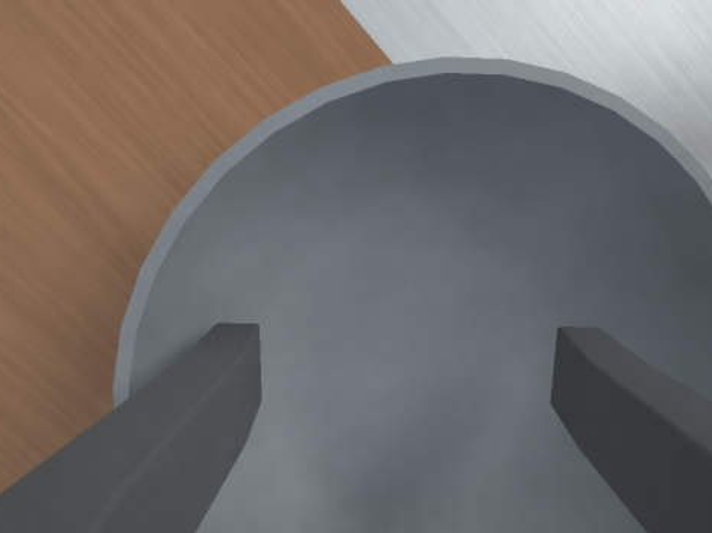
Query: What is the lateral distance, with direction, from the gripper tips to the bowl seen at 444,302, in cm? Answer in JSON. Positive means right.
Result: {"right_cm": 1.1}
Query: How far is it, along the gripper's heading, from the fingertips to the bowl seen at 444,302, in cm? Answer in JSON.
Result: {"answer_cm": 2.2}
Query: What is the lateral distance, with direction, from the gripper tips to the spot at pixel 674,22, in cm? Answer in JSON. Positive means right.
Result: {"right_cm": 7.1}
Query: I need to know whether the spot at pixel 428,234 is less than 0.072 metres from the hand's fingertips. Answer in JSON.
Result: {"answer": true}
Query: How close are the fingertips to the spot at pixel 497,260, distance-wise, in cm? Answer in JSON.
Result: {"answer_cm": 3.9}
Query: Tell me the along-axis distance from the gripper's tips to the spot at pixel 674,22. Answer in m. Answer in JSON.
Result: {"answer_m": 0.040}
